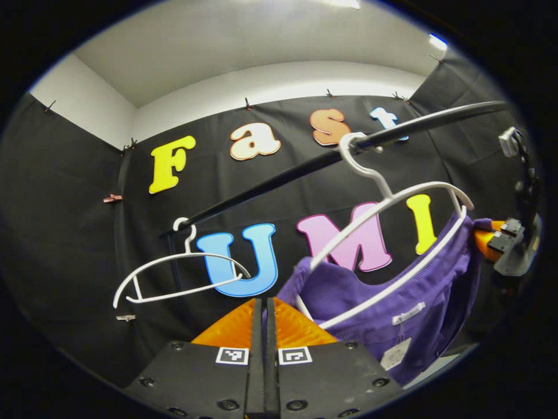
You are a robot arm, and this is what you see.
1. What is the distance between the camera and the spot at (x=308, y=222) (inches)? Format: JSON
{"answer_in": 27.6}
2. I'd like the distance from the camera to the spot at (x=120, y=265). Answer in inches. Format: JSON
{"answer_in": 25.3}
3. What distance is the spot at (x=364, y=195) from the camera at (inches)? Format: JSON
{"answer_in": 28.4}
